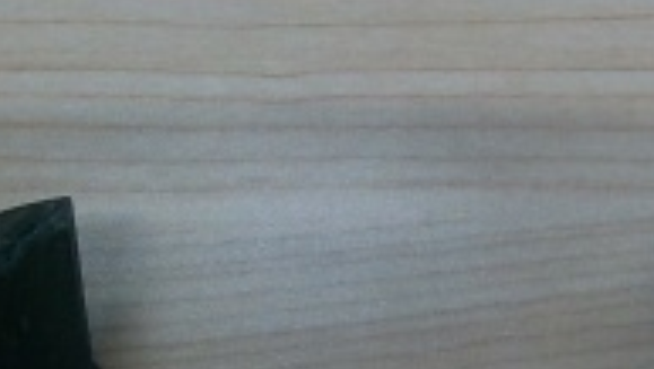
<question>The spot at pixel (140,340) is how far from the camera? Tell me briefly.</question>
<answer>Maybe 9.8cm.</answer>
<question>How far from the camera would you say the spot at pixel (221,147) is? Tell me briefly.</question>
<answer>11.0cm.</answer>
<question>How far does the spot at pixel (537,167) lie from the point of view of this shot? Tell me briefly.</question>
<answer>It's 10.7cm away.</answer>
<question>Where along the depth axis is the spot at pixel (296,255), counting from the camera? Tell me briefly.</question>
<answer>Close to 10.2cm.</answer>
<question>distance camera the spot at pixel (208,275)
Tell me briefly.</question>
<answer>Roughly 10.1cm.</answer>
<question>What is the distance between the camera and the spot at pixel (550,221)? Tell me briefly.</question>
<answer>Roughly 10.3cm from the viewpoint.</answer>
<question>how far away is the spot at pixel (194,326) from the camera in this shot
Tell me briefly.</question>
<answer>About 9.9cm.</answer>
